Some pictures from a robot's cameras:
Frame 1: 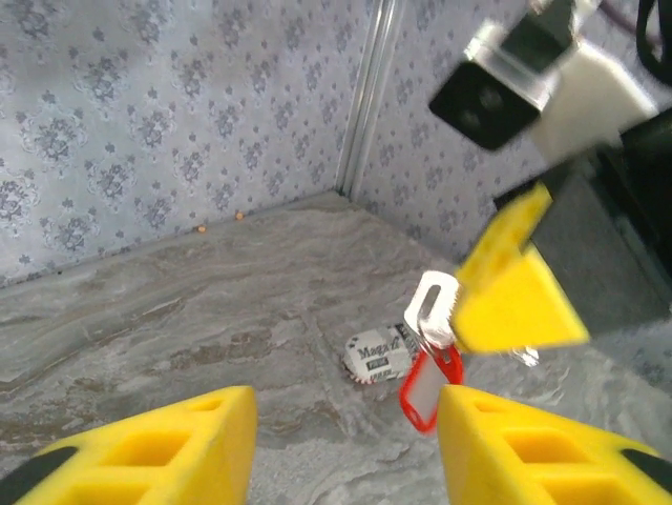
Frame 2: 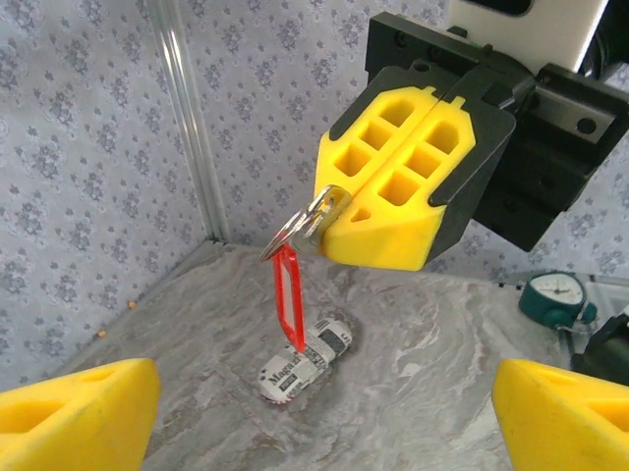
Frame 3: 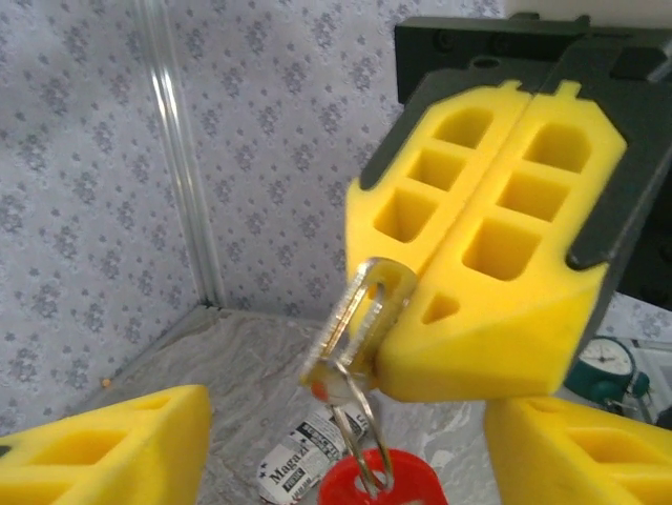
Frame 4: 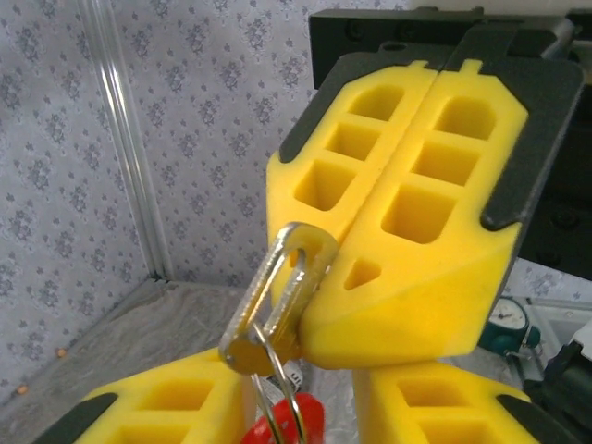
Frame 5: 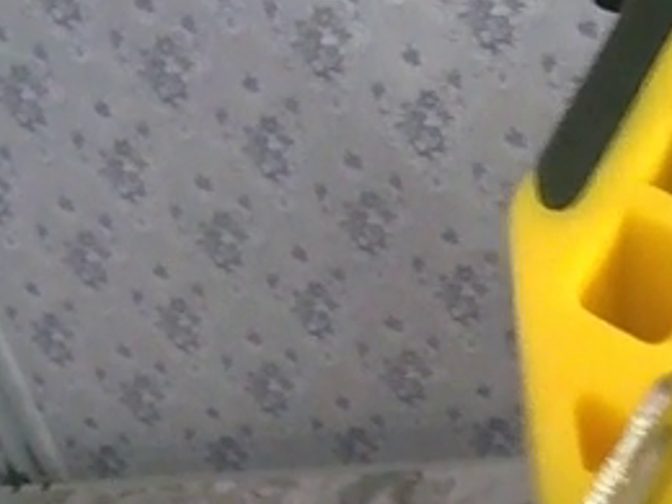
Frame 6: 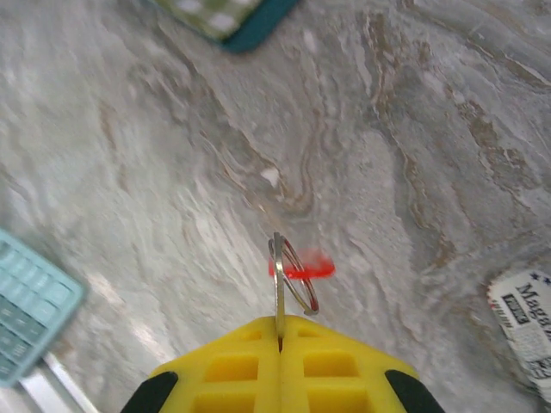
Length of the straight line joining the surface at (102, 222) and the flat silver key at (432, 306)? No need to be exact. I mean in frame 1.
55cm

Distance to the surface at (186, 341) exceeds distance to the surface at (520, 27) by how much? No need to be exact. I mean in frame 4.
55cm

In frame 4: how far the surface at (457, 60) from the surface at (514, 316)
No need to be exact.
61cm

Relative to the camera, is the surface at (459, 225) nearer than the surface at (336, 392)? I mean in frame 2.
yes

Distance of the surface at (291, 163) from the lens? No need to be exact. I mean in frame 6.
38cm

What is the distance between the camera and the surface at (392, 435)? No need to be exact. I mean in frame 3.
53cm

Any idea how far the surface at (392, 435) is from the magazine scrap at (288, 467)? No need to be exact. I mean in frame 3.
14cm

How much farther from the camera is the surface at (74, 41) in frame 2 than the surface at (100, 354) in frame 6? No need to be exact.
25cm

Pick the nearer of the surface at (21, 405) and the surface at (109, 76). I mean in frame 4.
the surface at (21, 405)

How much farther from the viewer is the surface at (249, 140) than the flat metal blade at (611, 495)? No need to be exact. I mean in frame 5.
67cm

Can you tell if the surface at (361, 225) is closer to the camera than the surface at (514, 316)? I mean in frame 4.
yes

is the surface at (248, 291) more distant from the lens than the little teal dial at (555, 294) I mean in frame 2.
yes

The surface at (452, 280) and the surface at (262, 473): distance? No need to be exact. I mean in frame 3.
46cm

